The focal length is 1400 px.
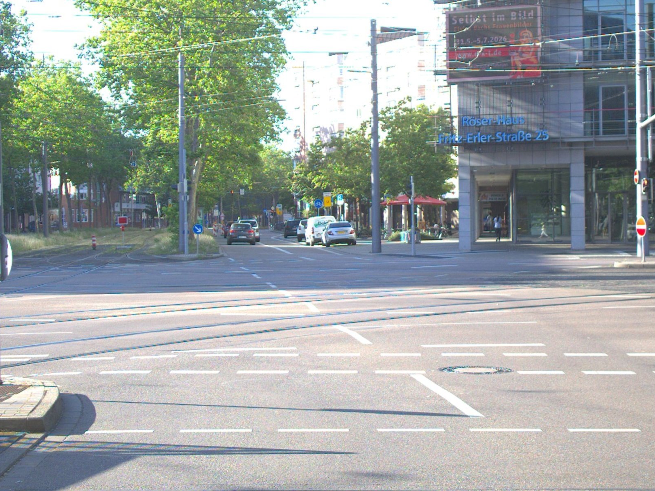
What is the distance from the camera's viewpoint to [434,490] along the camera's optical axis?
8105 millimetres

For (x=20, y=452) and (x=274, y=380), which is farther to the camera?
(x=274, y=380)

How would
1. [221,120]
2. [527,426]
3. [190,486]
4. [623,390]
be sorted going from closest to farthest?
[190,486]
[527,426]
[623,390]
[221,120]

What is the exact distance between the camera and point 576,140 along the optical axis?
204 feet

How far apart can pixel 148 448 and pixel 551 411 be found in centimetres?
362

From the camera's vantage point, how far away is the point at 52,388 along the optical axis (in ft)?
39.5

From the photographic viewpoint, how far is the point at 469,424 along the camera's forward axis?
35.4ft

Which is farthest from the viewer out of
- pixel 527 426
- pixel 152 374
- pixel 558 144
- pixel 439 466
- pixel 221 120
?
pixel 221 120

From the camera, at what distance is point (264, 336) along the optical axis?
752 inches

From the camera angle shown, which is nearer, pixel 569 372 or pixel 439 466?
pixel 439 466

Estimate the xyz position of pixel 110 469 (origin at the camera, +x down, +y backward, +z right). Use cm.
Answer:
(139, -876, -136)

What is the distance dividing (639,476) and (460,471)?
1.09 m

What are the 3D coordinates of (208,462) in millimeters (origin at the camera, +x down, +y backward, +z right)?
(1388, -9028, -766)

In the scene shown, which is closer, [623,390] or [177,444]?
[177,444]

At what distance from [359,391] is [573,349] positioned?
4746 mm

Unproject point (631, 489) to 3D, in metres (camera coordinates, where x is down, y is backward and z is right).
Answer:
(1.40, -8.12, 1.75)

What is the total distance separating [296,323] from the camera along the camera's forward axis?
2125 cm

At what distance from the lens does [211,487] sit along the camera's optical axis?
8277mm

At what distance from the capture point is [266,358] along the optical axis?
52.3 ft

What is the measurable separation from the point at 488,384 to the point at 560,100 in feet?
168

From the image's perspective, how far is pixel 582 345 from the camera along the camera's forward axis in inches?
683

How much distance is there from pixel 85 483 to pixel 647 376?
7277 millimetres

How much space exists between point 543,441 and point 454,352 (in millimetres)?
6568
